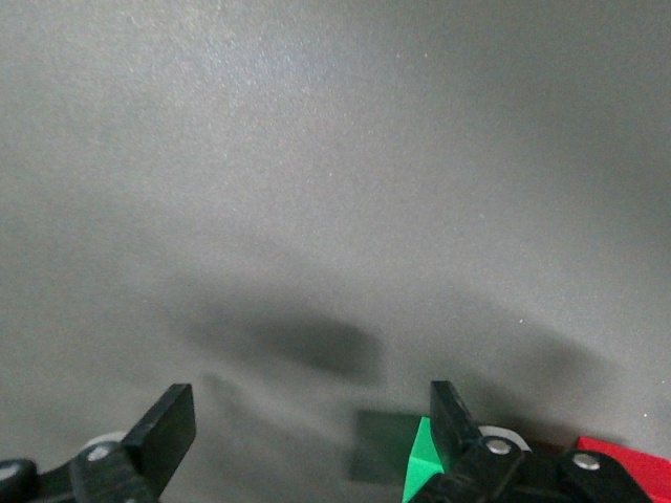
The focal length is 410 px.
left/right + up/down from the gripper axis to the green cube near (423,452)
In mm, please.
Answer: Right by 43 mm and down by 13 mm
